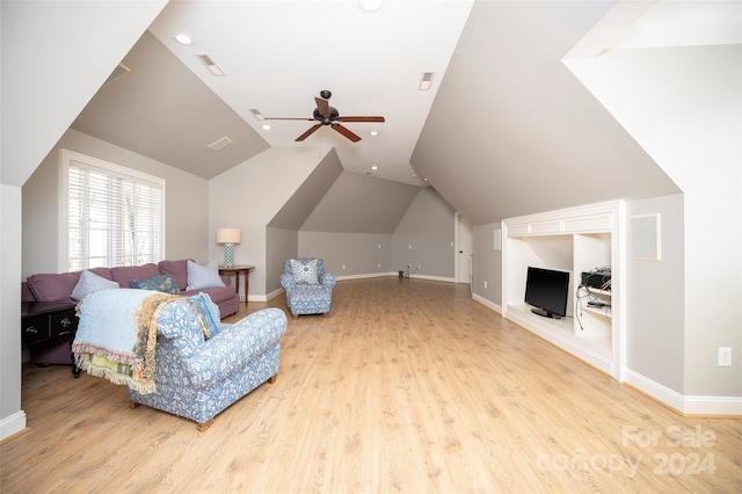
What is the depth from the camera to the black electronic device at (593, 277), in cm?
303.5
